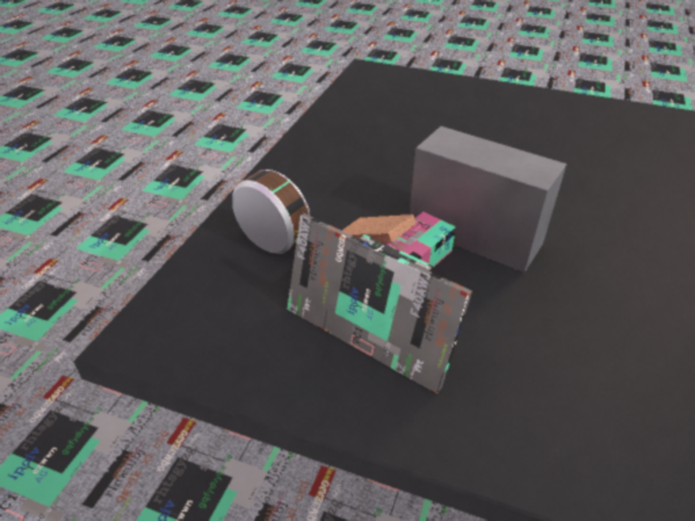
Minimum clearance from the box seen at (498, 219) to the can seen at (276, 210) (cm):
11.5
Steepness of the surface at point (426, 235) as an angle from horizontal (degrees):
0
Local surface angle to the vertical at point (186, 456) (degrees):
90
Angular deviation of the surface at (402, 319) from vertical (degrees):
15
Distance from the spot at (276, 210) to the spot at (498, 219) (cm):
22.3
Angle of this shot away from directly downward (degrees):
49
